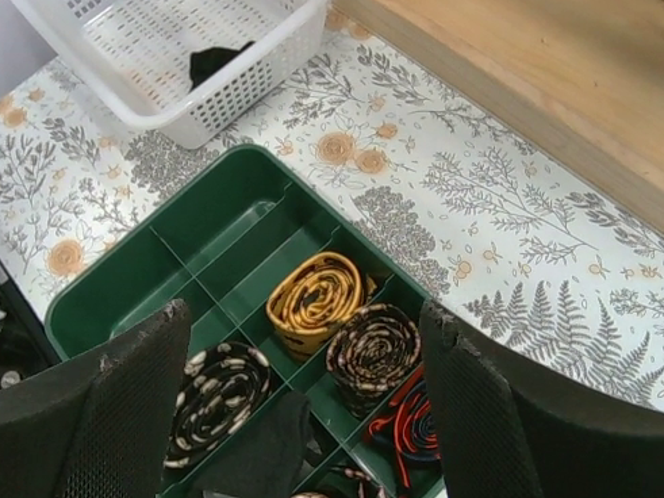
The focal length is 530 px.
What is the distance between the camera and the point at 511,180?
507 mm

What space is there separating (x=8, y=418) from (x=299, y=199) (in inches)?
15.74

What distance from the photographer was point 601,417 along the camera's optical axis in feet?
0.237

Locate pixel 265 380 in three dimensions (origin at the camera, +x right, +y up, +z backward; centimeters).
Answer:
(-4.9, -9.7, -39.0)

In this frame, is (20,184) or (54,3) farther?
(54,3)

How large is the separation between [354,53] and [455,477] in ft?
1.805

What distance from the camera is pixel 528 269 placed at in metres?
0.472

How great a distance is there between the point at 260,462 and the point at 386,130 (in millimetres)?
340

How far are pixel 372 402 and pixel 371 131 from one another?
0.925 feet

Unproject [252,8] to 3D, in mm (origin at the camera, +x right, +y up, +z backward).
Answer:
(-98, 293, -639)

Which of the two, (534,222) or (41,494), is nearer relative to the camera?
(41,494)

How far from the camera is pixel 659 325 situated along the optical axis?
17.31 inches

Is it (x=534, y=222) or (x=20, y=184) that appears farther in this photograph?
(x=20, y=184)

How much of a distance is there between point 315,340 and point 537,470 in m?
0.332

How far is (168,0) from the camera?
0.665 m

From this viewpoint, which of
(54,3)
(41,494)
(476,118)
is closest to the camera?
(41,494)

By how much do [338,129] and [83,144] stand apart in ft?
0.974

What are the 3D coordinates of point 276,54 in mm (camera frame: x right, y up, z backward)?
(-55, 192, -521)

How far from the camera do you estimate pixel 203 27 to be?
636mm

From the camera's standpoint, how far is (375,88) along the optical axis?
571mm

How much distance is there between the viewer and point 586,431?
0.206 feet

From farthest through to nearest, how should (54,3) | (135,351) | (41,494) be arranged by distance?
(54,3) → (135,351) → (41,494)

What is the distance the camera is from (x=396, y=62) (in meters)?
0.581
